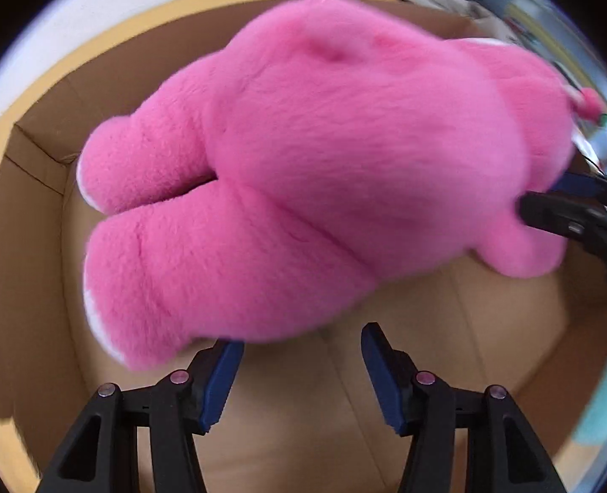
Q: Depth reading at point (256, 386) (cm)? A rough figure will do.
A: 12cm
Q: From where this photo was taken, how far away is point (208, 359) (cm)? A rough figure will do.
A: 8cm
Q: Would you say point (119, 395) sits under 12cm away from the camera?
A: yes
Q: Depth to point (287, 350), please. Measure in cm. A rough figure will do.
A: 13cm
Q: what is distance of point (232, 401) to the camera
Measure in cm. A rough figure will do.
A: 12cm
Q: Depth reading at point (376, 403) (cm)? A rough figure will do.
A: 12cm
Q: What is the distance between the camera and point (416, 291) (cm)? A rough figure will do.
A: 14cm
